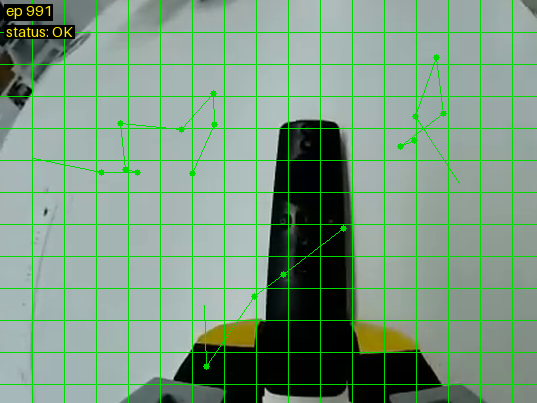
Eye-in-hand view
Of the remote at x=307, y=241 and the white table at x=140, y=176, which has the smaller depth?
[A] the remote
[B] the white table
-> A
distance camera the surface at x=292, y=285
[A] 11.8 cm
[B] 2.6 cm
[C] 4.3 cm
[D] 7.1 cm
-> A
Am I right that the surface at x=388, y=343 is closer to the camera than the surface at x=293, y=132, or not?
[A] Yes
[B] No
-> A
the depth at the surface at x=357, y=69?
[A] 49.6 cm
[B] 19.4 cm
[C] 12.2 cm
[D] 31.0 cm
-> B
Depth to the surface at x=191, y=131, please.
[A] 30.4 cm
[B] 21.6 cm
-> B
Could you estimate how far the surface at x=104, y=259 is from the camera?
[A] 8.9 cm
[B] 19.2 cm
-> B
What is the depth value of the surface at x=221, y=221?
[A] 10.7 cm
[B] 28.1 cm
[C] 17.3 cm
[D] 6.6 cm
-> C
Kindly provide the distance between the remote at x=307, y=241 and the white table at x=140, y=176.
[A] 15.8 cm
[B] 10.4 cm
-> A
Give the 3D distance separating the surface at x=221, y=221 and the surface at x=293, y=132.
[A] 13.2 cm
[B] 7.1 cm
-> B
